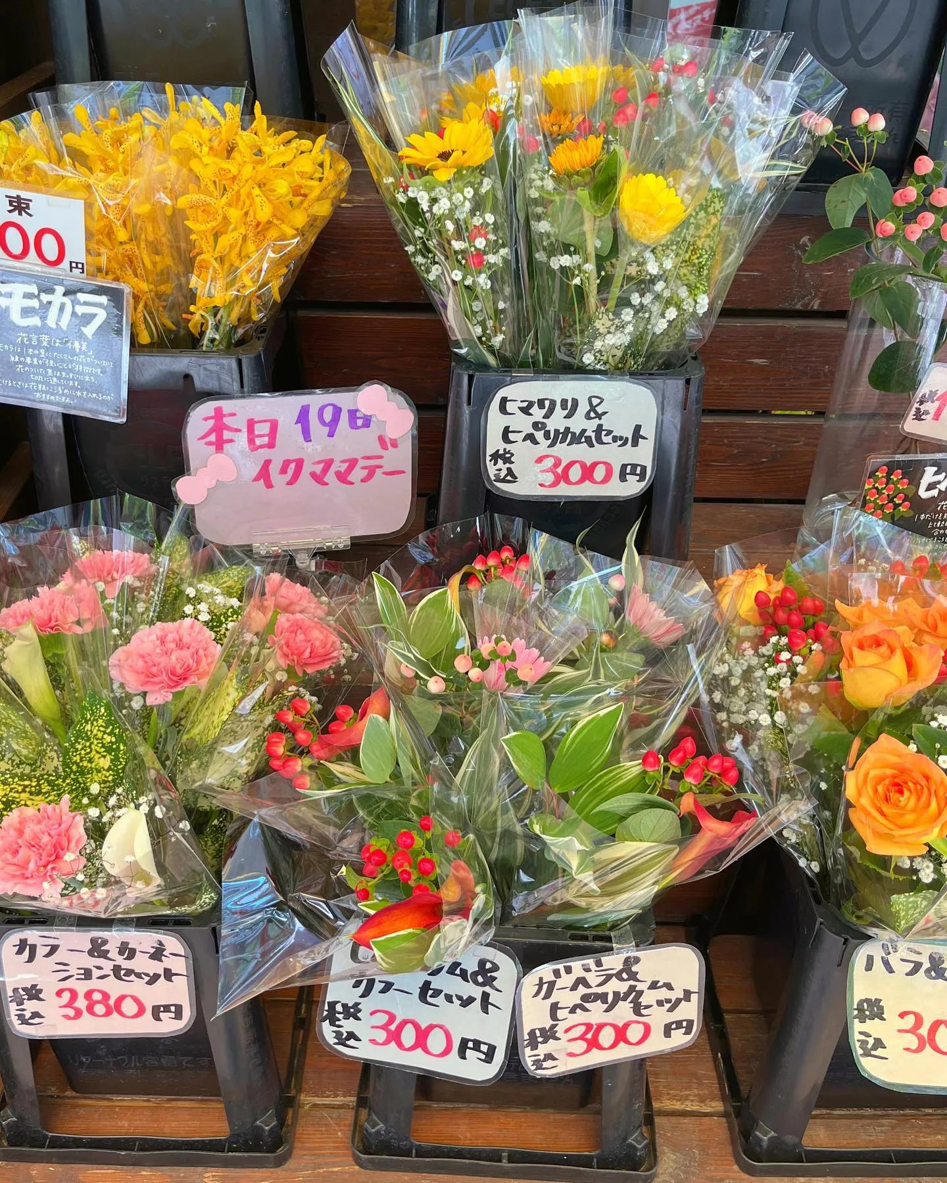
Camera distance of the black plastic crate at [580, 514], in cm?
107.8 cm
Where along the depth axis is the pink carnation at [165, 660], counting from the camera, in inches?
34.3 in
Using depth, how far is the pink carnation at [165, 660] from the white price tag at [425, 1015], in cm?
26.2 cm
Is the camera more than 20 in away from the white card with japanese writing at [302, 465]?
yes
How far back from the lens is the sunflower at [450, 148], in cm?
94.7 cm
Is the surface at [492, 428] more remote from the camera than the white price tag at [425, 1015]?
yes
